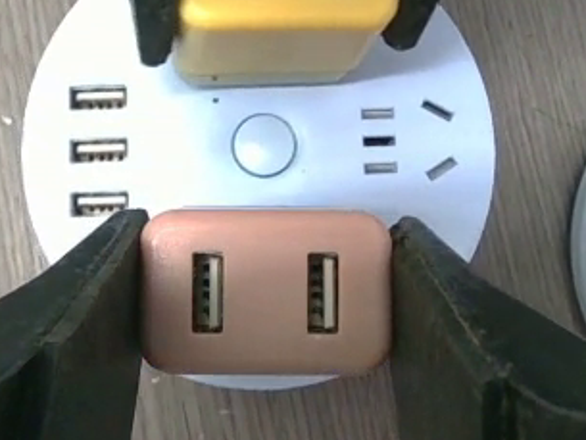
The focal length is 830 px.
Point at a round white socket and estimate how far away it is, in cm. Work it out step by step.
Location: (371, 143)
Edges: (23, 114), (488, 110)
Span in pixels = √((488 - 23)² + (114 - 110)²) = 465 px
True span ≈ 10.7 cm
Distance = focal length × true span / span in pixels = 830 × 10.7 / 465 = 19.1 cm
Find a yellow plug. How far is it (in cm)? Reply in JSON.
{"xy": [287, 6], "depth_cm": 14.8}
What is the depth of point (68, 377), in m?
0.090
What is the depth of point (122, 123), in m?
0.187
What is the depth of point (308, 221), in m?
0.131
